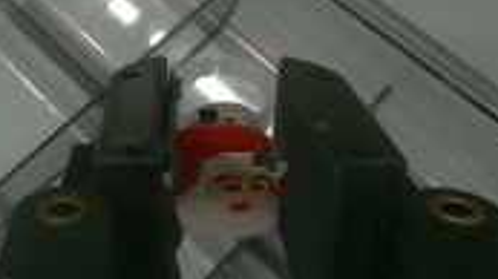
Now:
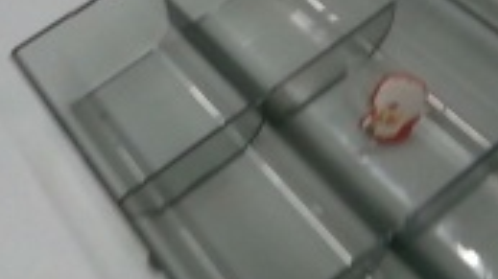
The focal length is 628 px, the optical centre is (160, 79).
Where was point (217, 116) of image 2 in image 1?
[57, 114]
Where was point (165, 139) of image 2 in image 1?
[1, 142]
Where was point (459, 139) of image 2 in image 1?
hidden
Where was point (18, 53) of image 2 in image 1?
out of view
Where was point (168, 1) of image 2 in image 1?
out of view
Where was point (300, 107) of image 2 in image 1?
hidden
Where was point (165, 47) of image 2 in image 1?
out of view
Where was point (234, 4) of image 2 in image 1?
out of view
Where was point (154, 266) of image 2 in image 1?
out of view
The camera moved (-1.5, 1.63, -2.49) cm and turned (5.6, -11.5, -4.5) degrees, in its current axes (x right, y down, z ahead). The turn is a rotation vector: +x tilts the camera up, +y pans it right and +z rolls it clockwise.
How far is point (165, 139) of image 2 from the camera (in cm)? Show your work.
Match in image 1: (1, 142)
Lens distortion: small
With the camera's turn undone = (1, 142) rotated by (-5.6, 11.5, 4.5) degrees = (122, 194)
Shift in y = 194 − 139 = 55 px
Pixels from centre = 194 − 79 = 115 px
Depth = (focal length × move down − pixels from centre × move ahead) ÷ shift = (628 × 1.63 − 115 × (-2.49)) ÷ 55 = (1023.64 − (-286.35)) ÷ 55 = 1309.99 ÷ 55 = 23.8 cm
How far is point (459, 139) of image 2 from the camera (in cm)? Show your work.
Match in image 1: hidden, so can't triangulate
Depth ≈ 21.3 cm
